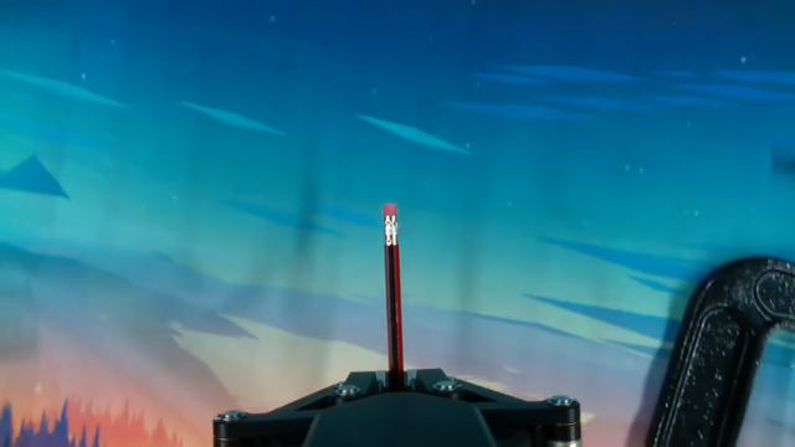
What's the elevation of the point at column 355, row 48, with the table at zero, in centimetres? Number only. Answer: 0.0
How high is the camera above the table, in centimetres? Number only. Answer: 31.9
